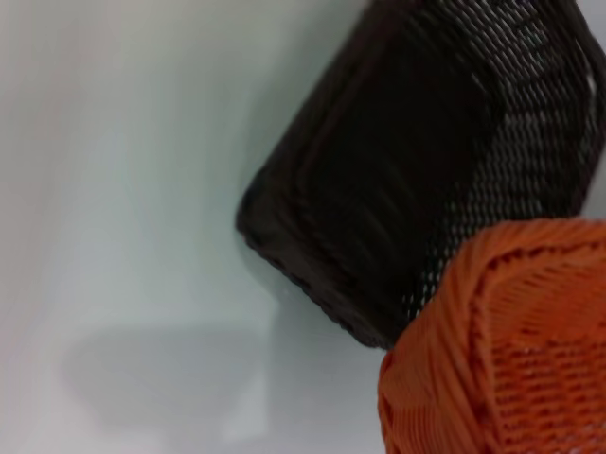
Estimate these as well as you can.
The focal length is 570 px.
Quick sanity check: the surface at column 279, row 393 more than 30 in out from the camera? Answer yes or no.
No.

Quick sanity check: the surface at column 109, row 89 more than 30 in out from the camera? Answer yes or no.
No.

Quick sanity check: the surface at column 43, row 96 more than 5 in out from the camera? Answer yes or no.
Yes.

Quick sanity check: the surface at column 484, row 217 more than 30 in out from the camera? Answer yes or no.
No.

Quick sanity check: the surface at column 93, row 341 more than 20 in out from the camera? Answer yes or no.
No.

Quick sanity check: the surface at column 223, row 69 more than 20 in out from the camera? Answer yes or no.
No.

